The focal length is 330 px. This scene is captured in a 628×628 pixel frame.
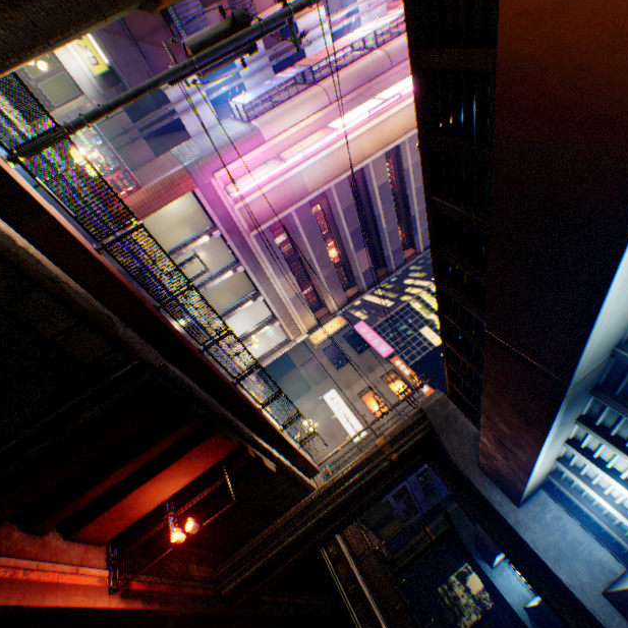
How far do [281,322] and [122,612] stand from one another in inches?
705

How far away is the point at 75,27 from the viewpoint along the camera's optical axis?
4.25 metres

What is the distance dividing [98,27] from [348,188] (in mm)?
18730

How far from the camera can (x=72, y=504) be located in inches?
404

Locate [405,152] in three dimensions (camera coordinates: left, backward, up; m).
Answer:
(-6.42, -22.76, 11.33)

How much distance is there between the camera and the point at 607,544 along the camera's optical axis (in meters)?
12.3

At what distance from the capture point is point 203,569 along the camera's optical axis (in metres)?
16.2

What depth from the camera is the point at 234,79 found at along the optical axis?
73.8ft

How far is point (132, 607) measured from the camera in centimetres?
1156

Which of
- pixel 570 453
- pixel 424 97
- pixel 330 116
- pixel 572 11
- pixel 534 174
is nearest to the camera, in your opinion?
pixel 572 11

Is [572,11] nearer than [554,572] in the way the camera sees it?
Yes

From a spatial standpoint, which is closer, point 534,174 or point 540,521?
point 534,174

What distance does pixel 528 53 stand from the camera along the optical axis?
386 cm

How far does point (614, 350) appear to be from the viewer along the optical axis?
676 centimetres

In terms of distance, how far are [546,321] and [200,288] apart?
19311mm

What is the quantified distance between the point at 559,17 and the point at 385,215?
22.1m

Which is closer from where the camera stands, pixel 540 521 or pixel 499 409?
pixel 499 409

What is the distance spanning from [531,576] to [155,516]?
51.2 feet

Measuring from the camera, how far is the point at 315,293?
2792 centimetres

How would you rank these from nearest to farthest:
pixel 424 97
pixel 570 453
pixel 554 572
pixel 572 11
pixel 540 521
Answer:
pixel 572 11 → pixel 424 97 → pixel 570 453 → pixel 554 572 → pixel 540 521

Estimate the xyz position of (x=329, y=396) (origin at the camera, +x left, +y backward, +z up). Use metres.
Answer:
(-1.62, -34.23, -8.66)

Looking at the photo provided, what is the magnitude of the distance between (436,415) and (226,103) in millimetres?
26032

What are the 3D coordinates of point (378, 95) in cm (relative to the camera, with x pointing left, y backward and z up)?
(-385, -1952, 1313)
